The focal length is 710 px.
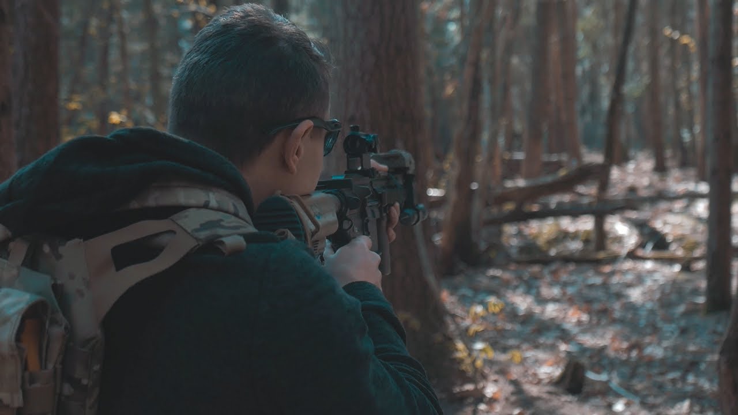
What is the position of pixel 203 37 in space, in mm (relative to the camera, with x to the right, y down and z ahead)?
(-392, -402, 1691)

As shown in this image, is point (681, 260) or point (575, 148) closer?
point (681, 260)

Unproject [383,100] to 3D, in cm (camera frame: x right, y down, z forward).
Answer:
(11, -80, 533)

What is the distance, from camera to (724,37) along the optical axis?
6953 mm

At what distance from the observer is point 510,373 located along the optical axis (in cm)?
616

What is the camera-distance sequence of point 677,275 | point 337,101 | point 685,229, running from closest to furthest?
point 337,101, point 677,275, point 685,229

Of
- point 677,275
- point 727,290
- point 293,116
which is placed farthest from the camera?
point 677,275

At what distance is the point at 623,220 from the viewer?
13.3 m

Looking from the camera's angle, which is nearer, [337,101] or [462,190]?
[337,101]

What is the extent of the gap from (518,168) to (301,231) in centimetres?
2151

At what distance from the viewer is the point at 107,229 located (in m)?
1.34

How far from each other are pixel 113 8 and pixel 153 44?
377 cm

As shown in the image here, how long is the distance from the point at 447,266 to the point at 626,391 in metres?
4.96

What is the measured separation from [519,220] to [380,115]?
7.49m

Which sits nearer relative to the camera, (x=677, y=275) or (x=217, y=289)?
(x=217, y=289)

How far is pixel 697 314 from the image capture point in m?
7.65

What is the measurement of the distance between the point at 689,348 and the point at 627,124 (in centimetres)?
3579

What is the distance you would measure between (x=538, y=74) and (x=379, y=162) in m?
17.5

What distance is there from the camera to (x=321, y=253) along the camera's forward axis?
1950 millimetres

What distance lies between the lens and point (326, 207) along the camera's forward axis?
2.04 meters

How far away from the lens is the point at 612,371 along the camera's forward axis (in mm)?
6309

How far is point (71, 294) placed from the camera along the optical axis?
4.17 feet

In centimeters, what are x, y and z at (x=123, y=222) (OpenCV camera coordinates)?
(-46, 3, 135)
